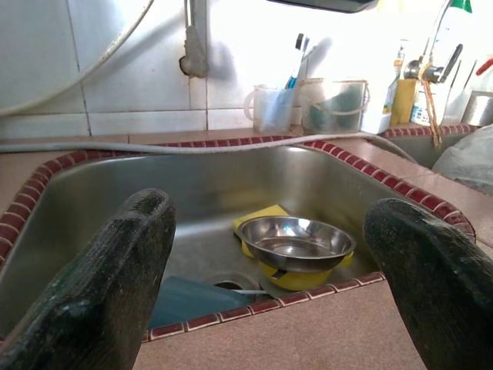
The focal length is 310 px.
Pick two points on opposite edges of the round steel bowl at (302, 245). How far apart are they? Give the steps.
Physical size ~ 13.2 cm
Endpoints: (242, 239), (353, 250)
Apparent size = sqrt((353 - 242)**2 + (250 - 239)**2) = 112 px
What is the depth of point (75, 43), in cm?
43.6
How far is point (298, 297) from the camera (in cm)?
19.6
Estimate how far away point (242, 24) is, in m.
0.509
